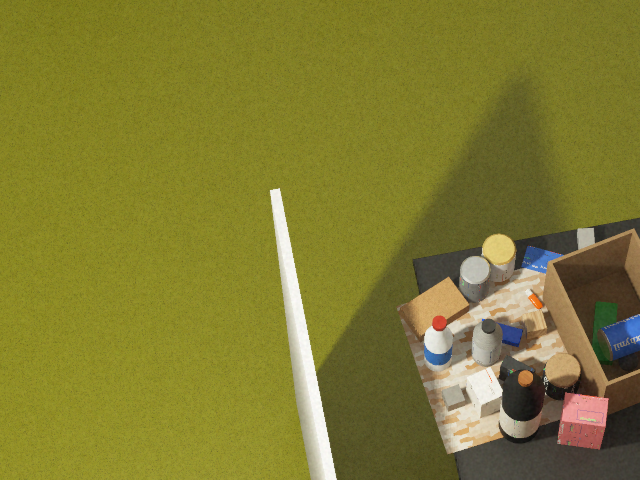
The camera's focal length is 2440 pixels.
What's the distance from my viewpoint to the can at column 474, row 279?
17.3 ft

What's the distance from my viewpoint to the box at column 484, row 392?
17.0 ft

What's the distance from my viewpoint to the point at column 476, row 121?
21.3 ft

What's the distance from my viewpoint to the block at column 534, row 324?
17.4 ft

